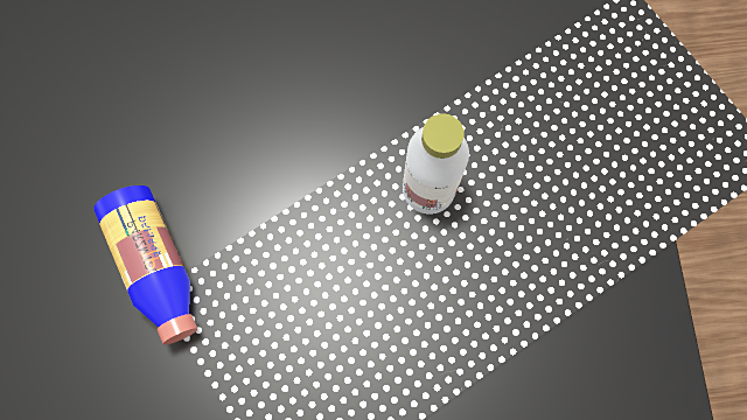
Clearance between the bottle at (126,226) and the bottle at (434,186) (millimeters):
200 millimetres
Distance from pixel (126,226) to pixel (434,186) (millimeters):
256 millimetres
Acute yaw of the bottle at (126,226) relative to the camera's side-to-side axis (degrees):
64 degrees
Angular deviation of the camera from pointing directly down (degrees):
15 degrees
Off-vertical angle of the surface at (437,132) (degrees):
90 degrees
